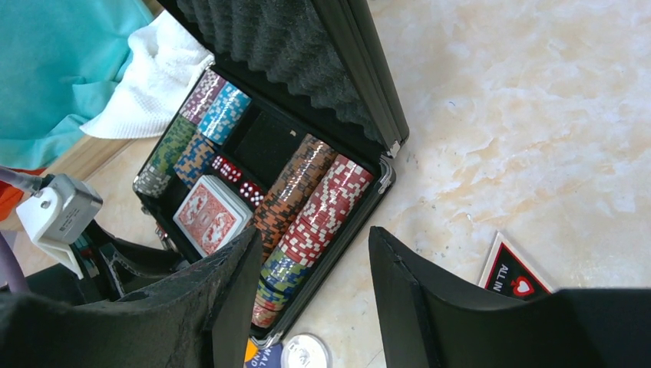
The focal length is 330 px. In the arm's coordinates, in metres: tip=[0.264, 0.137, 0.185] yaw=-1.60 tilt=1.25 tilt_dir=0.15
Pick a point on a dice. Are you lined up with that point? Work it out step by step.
Dice: pixel (252, 193)
Where the gripper would land if it went straight down: (409, 266)
Offset right in the picture ≈ -0.156 m
Offset up in the picture ≈ 0.080 m
Picture right, in the arm's axes = (cos(yaw), sin(yaw)) = (cos(-1.60), sin(-1.60)) = (-0.029, -1.000)
Picture up, in the arm's axes = (-sin(yaw), cos(yaw)) = (1.000, -0.029)
Move = offset right × picture right + offset up × picture up = -0.156 × (-0.029, -1.000) + 0.080 × (1.000, -0.029) = (0.085, 0.154) m
Goal = tip + move = (0.264, 0.137) + (0.085, 0.154) = (0.349, 0.291) m
Length of the move = √(0.085² + 0.154²) = 0.176 m
Lined up (within 0.02 m)? 0.176 ≥ 0.02, so no
